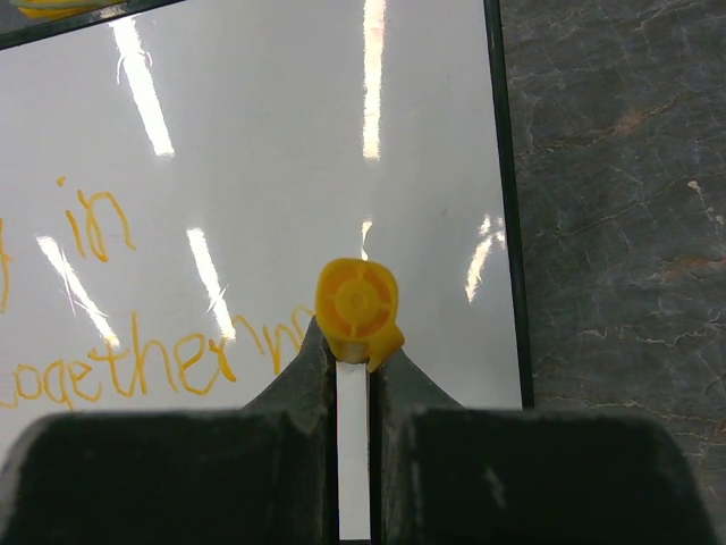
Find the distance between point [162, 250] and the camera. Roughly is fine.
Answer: 217 millimetres
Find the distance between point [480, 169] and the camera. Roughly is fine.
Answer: 185 millimetres
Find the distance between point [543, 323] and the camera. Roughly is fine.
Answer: 270 millimetres
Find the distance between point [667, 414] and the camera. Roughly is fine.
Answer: 237 millimetres
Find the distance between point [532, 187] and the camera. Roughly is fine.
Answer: 293 millimetres
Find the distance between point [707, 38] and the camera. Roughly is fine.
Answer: 283 millimetres
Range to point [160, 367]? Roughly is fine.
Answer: 238 millimetres
